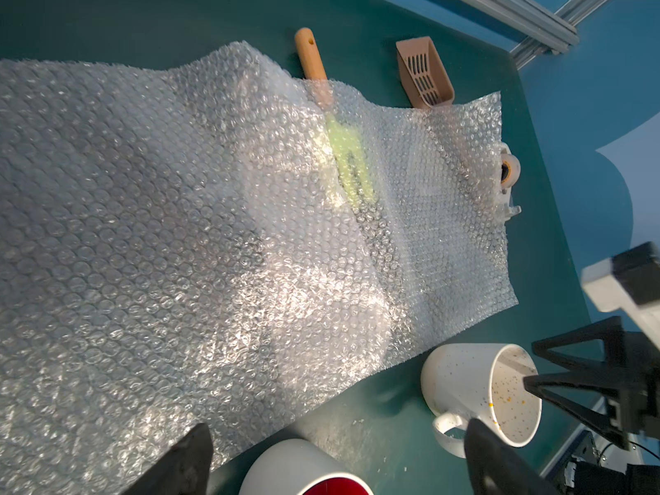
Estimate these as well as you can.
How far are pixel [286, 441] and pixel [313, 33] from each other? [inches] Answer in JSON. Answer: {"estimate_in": 16.1}
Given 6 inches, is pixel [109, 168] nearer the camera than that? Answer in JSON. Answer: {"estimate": false}
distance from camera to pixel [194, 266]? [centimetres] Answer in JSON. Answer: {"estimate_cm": 22.6}
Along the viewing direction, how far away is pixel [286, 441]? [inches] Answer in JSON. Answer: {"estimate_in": 9.0}
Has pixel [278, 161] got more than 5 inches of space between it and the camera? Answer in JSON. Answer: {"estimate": true}
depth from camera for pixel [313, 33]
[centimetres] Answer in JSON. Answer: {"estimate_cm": 34.1}
